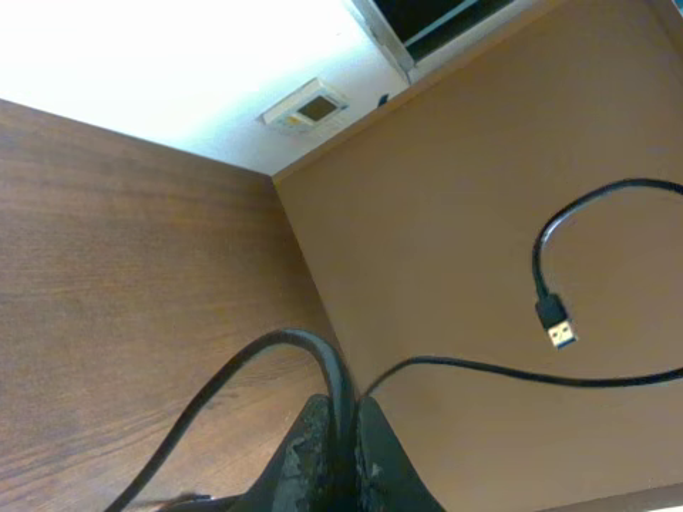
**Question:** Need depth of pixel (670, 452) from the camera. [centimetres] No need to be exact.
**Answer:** About 73 centimetres from the camera.

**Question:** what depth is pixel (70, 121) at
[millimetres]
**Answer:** It's about 617 millimetres away.

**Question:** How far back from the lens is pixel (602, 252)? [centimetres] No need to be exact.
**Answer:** 78 centimetres from the camera.

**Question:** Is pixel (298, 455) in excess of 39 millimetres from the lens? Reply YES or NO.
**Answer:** YES

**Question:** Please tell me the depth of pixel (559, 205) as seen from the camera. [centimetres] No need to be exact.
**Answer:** 82 centimetres.

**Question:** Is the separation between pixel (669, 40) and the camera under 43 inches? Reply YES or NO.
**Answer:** YES

